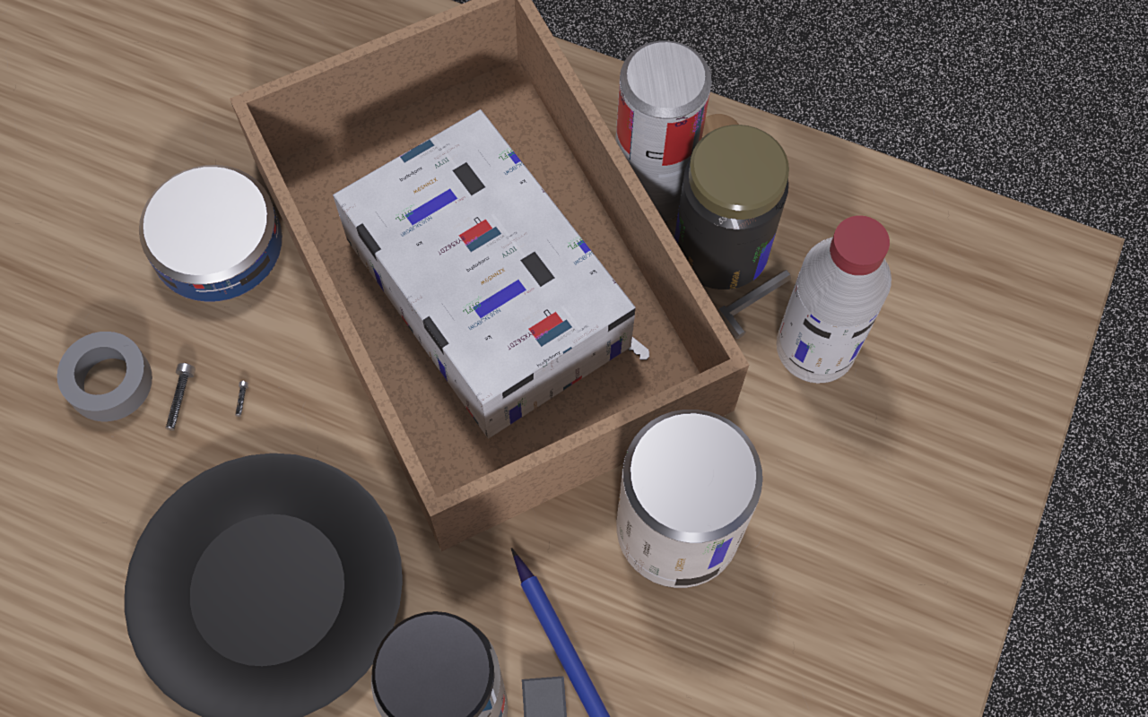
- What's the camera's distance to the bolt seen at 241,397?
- 85.3 centimetres
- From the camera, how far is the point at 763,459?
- 84.5 centimetres
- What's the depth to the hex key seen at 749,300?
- 87.9 centimetres
